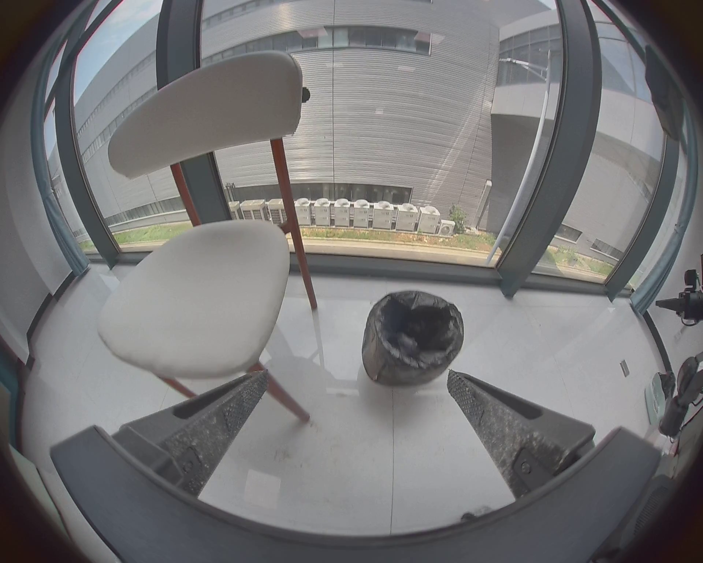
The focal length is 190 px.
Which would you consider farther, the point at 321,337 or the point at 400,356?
the point at 321,337

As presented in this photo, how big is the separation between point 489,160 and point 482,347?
28.99 inches

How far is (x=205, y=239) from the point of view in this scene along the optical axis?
0.34 m

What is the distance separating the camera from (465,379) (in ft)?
0.24

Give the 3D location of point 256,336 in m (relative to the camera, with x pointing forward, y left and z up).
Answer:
(0.207, 0.113, -0.064)

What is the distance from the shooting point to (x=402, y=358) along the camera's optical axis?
37.9 cm

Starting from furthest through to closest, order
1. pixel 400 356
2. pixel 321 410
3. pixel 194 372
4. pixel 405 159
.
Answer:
1. pixel 405 159
2. pixel 321 410
3. pixel 400 356
4. pixel 194 372

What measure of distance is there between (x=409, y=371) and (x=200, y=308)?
1.297ft

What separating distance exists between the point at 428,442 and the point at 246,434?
0.53 metres

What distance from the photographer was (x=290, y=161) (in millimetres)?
642

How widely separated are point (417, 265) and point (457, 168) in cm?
46.5

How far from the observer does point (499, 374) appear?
0.55 meters

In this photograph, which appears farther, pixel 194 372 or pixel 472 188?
pixel 472 188

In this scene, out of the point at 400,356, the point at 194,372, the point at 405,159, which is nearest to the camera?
the point at 194,372

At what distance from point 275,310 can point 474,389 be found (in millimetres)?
239

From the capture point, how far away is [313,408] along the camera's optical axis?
19.51 inches

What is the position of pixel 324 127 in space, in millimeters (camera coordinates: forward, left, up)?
(550, 92, 541)

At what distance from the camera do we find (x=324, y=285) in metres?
0.86

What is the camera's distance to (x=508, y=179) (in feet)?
1.93

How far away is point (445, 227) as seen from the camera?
0.78m

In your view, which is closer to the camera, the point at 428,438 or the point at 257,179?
the point at 428,438

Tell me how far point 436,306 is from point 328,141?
657 millimetres

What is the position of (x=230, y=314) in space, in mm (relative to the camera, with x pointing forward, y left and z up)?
(217, 155, -42)
